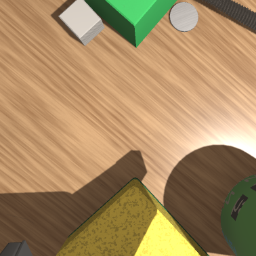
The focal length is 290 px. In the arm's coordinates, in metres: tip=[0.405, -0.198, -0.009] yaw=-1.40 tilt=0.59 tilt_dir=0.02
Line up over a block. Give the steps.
Block: pixel (82, 21)
Where the gripper would land: (145, 201)
Error right in the picture ≈ -0.043 m
Error up in the picture ≈ 0.122 m
Picture right, in the arm's axes = (cos(yaw), sin(yaw)) = (cos(-1.40), sin(-1.40)) = (0.170, -0.985)
Picture up, in the arm's axes = (-sin(yaw), cos(yaw)) = (0.985, 0.170)
Move = error right * picture right + error up * picture up = -0.043 * (0.170, -0.985) + 0.122 * (0.985, 0.170) = (0.113, 0.063) m
New position = tip + move = (0.405, -0.198) + (0.113, 0.063) = (0.518, -0.135) m
Distance to move = sqrt(0.113^2 + 0.063^2) = 0.129 m
Already lined up (within 0.02 m)? 0.129 >= 0.02, so no
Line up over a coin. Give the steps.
Coin: pixel (183, 17)
Where the gripper would land: (145, 201)
Error right in the picture ≈ 0.030 m
Error up in the picture ≈ 0.135 m
Picture right, in the arm's axes = (cos(yaw), sin(yaw)) = (cos(-1.40), sin(-1.40)) = (0.170, -0.985)
Picture up, in the arm's axes = (-sin(yaw), cos(yaw)) = (0.985, 0.170)
Move = error right * picture right + error up * picture up = 0.030 * (0.170, -0.985) + 0.135 * (0.985, 0.170) = (0.138, -0.007) m
New position = tip + move = (0.405, -0.198) + (0.138, -0.007) = (0.543, -0.205) m
Distance to move = sqrt(0.138^2 + (-0.007)^2) = 0.138 m
Already lined up (within 0.02 m)? 0.138 >= 0.02, so no
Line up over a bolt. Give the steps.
Bolt: pixel (250, 18)
Where the gripper would land: (145, 201)
Error right in the picture ≈ 0.079 m
Error up in the picture ≈ 0.132 m
Picture right, in the arm's axes = (cos(yaw), sin(yaw)) = (cos(-1.40), sin(-1.40)) = (0.170, -0.985)
Picture up, in the arm's axes = (-sin(yaw), cos(yaw)) = (0.985, 0.170)
Move = error right * picture right + error up * picture up = 0.079 * (0.170, -0.985) + 0.132 * (0.985, 0.170) = (0.143, -0.055) m
New position = tip + move = (0.405, -0.198) + (0.143, -0.055) = (0.548, -0.253) m
Distance to move = sqrt(0.143^2 + (-0.055)^2) = 0.153 m
Already lined up (within 0.02 m)? 0.153 >= 0.02, so no
